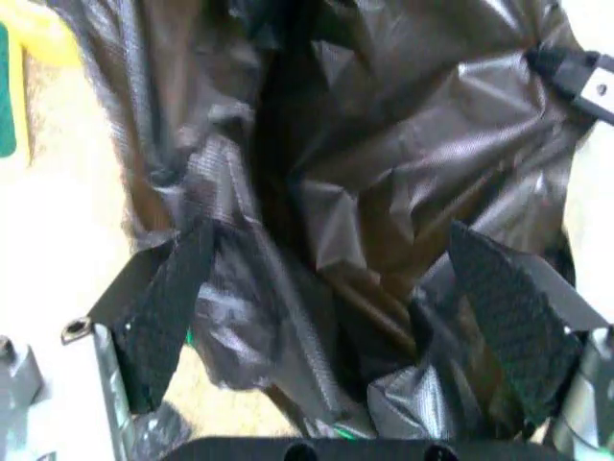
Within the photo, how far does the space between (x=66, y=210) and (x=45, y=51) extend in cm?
13.4

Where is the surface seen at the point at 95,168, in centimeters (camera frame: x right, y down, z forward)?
(-24.0, -5.5, 34.5)

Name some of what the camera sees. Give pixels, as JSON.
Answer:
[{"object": "garbage bag", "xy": [384, 163]}]

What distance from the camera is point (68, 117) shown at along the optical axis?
34.3 cm

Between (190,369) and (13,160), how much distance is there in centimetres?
24.2

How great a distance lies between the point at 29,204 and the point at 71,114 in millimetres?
85

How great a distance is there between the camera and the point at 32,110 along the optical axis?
1.090 ft

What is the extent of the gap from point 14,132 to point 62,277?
12.0 centimetres

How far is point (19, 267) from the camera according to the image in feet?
1.01

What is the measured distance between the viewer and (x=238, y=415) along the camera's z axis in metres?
0.36

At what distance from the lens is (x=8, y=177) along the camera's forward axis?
0.32 metres

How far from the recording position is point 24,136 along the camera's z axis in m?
0.32

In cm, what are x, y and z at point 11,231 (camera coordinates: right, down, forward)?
(-30.1, -0.2, 31.0)

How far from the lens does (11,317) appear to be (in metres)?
0.30

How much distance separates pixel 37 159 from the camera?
32.7 centimetres
